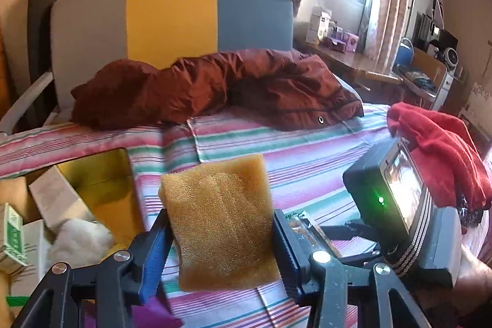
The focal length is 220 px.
### Estimate how far the rust-brown jacket @ column 218, row 87 lies from the striped bedsheet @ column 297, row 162 in the physical scene.
about 19.2 centimetres

### Find the true width of the yellow-brown sponge.
about 5.0 centimetres

### In the actual world, the open gold-lined box @ column 106, row 169 is how far from the yellow-brown sponge @ column 221, row 223?
about 22.3 centimetres

### Which of these is closer to the viewer: the yellow-brown sponge or the rust-brown jacket?
the yellow-brown sponge

